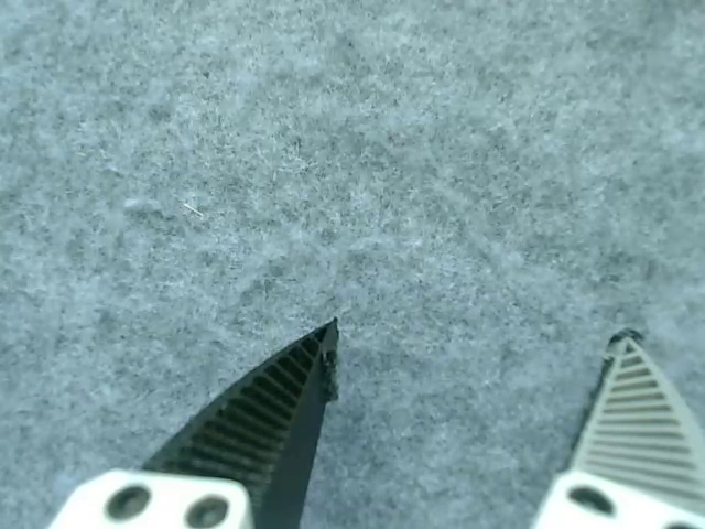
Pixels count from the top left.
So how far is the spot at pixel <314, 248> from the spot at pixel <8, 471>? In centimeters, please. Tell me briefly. About 10.8 cm.
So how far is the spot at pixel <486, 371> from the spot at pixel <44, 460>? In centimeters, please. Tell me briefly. About 12.6 cm.
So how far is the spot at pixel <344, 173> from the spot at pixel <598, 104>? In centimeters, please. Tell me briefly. About 6.9 cm.
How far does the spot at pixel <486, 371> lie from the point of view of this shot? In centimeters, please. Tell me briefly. Approximately 13.1 cm.
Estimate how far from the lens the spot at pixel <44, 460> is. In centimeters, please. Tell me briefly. Maybe 14.1 cm.
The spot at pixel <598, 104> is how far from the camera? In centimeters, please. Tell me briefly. It's 13.2 cm away.
